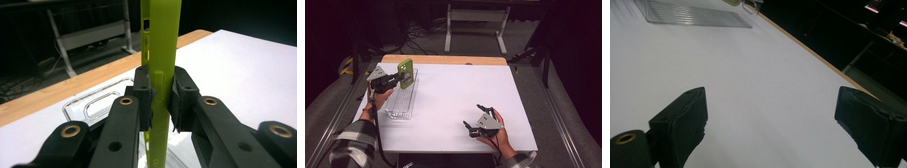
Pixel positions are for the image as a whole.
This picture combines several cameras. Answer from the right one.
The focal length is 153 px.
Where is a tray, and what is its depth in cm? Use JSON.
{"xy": [694, 13], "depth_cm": 34.9}
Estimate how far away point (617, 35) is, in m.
0.208
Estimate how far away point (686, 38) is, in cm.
26.5
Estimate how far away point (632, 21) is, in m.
0.241
